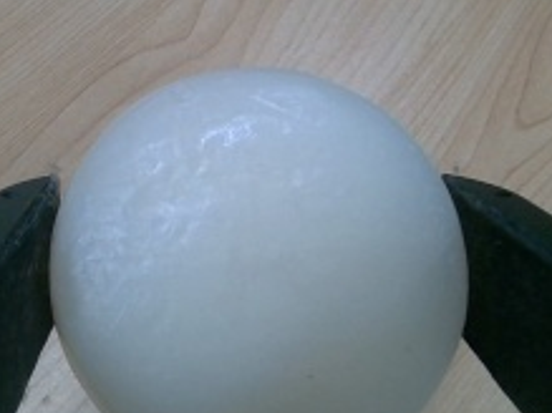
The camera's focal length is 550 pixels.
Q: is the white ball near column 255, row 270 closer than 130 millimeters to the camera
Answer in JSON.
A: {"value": true}
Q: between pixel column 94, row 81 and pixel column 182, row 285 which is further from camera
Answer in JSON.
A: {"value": "pixel column 94, row 81"}
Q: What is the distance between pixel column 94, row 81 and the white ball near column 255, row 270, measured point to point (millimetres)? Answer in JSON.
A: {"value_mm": 151}
